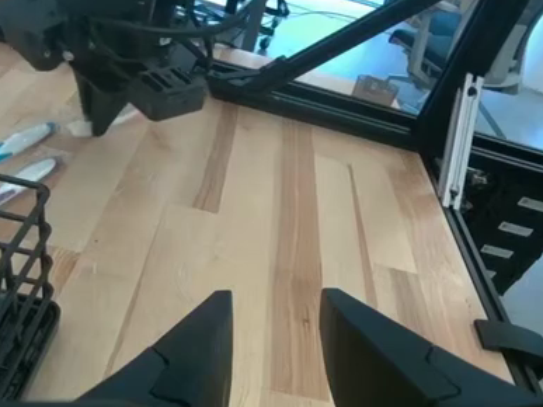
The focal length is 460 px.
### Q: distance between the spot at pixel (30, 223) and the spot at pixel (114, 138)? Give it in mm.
Around 251 mm

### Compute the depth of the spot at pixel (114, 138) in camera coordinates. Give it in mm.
Around 426 mm

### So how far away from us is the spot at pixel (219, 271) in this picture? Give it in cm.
Around 33.1 cm

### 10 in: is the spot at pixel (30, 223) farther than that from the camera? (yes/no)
No

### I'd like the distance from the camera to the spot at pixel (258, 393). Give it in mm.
Around 263 mm

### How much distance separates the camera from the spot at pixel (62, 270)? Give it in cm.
Around 29.0 cm

